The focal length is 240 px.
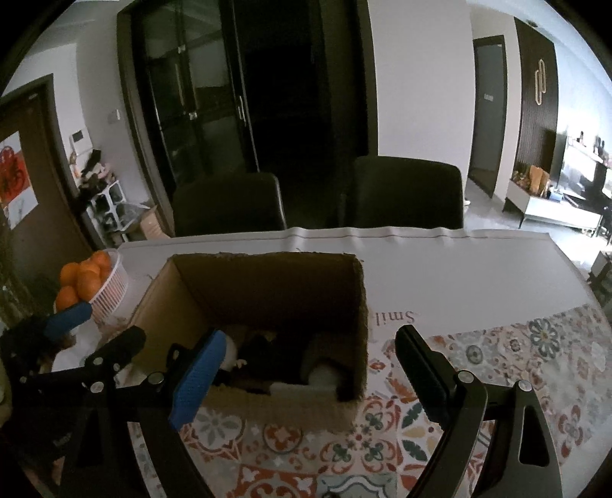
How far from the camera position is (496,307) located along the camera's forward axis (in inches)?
12.61

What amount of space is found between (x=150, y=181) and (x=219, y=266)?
1.612m

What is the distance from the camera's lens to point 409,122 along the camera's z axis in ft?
3.327

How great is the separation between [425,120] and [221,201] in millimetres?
1123

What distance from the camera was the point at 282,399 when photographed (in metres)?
0.133

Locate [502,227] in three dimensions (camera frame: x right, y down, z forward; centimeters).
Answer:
(187.9, -35.2, 170.7)

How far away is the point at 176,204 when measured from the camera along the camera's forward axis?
0.632 m

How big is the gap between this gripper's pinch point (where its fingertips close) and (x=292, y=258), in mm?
123

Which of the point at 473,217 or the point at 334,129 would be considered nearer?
the point at 334,129

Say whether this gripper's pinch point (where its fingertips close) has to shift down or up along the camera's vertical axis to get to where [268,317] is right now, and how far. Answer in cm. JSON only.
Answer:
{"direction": "down", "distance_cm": 3.7}

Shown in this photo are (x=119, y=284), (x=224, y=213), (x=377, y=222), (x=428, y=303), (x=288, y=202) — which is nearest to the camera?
(x=428, y=303)

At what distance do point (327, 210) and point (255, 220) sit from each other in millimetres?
1098

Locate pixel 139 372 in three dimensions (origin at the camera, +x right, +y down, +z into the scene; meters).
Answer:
(-0.290, 0.184, 0.292)

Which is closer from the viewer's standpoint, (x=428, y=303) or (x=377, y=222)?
(x=428, y=303)

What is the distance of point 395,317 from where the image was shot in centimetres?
34.4

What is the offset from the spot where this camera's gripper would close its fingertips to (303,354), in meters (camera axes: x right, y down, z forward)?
(-0.009, 0.082, 0.164)

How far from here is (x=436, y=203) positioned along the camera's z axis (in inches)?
24.55

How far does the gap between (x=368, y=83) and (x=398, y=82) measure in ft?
0.527

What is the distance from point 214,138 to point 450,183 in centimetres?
134.7

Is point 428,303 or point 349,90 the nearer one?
point 428,303

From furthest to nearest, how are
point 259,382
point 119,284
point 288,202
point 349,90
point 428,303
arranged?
1. point 288,202
2. point 349,90
3. point 119,284
4. point 428,303
5. point 259,382

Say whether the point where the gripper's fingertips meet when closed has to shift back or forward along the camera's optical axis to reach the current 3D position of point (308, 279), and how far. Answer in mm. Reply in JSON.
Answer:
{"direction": "forward", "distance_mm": 127}

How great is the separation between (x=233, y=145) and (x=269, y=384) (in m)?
1.421

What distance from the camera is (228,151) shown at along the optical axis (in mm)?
1320

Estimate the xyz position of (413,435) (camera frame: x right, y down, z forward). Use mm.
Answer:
(124, 205, 206)

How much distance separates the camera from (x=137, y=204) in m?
1.380

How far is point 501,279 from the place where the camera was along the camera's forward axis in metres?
0.365
